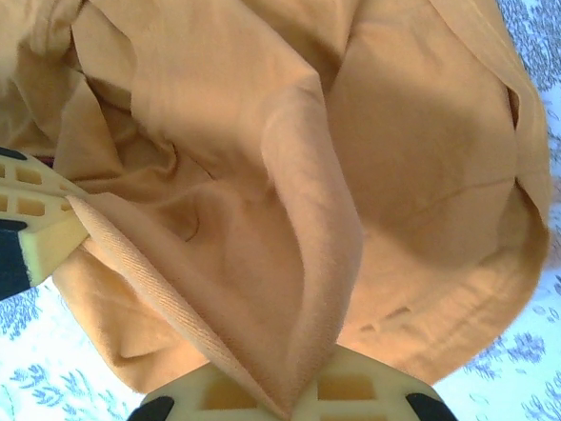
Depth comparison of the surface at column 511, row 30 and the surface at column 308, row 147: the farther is the surface at column 511, row 30.
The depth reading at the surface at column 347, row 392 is 72 millimeters.
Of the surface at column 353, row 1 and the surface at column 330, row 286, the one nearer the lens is the surface at column 330, row 286.
